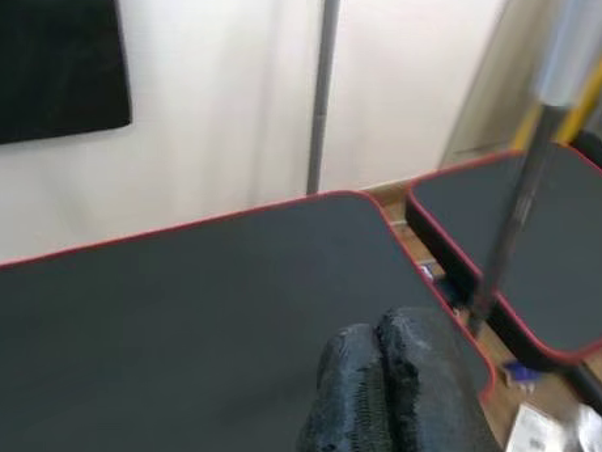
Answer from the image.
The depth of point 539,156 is 318 millimeters.
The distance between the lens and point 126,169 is 921 millimeters.
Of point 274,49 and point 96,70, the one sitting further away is point 274,49.
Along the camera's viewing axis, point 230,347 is 462 millimeters out.
